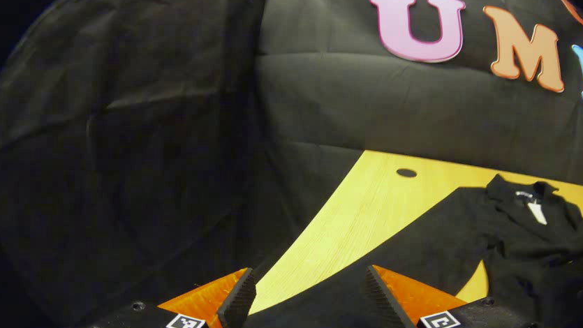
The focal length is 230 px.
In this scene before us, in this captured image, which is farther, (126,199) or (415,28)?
(415,28)

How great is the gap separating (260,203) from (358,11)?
0.865 meters

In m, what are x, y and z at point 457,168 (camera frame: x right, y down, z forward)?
(0.465, 0.013, 0.495)

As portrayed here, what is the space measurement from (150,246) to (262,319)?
0.356 meters

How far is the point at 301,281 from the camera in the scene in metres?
0.218

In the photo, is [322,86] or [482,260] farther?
[322,86]

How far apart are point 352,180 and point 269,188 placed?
1.514 feet

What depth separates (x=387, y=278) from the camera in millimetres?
110

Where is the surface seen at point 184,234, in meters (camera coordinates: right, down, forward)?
(-0.269, 0.197, 0.480)

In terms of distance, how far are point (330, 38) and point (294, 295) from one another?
2.478ft

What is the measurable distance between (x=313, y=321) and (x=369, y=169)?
426 mm

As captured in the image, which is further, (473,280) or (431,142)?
(431,142)

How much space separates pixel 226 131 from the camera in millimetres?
592

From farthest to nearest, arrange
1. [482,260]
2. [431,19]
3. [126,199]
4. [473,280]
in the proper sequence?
1. [431,19]
2. [126,199]
3. [482,260]
4. [473,280]

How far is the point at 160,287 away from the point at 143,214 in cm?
21.9

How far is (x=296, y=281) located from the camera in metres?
0.219

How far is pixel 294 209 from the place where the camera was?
2.973 feet

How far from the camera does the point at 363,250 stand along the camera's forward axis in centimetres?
25.8

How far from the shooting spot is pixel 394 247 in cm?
24.9

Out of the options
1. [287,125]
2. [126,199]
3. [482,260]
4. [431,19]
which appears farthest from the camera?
[287,125]

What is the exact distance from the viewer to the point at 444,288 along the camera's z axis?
0.546ft

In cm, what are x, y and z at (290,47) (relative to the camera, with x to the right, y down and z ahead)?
(-1.0, -45.4, 66.7)

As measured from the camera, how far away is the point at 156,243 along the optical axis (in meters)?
0.396
